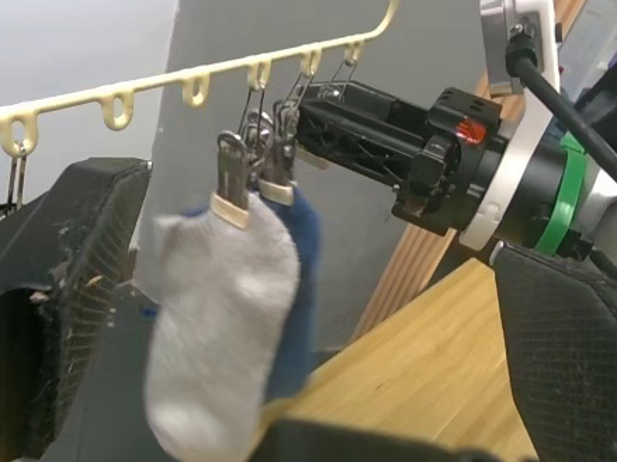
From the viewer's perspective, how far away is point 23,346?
6.4 centimetres

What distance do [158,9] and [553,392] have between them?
1028 mm

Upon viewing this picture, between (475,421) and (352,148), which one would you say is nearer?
(352,148)

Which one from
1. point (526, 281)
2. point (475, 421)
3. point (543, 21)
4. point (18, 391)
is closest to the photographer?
point (18, 391)

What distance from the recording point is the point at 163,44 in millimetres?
1008

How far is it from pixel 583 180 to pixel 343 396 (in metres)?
0.260

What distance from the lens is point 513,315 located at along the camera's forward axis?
0.102 m

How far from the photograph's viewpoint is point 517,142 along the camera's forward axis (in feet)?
0.765

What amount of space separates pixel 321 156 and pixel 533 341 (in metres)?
0.170

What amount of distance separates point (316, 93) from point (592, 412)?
19.2cm

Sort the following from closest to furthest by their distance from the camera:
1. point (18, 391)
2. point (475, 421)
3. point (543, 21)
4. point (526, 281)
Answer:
point (18, 391), point (526, 281), point (543, 21), point (475, 421)

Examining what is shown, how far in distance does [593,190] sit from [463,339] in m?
0.273

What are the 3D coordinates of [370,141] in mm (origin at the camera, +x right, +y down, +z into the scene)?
(26, -39, 236)

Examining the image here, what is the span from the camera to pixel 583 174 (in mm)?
234

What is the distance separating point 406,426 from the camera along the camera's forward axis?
410 mm

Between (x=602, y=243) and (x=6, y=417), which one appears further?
(x=602, y=243)

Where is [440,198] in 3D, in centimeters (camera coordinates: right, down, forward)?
(5.6, -1.4, 24.1)

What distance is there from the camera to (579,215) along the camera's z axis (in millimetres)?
238

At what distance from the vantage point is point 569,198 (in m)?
0.232

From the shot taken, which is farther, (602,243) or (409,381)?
(409,381)

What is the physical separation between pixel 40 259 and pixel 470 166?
7.96 inches

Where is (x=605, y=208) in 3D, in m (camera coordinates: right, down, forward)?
(0.124, -0.010, 0.235)

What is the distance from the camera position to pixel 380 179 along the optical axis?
0.805ft
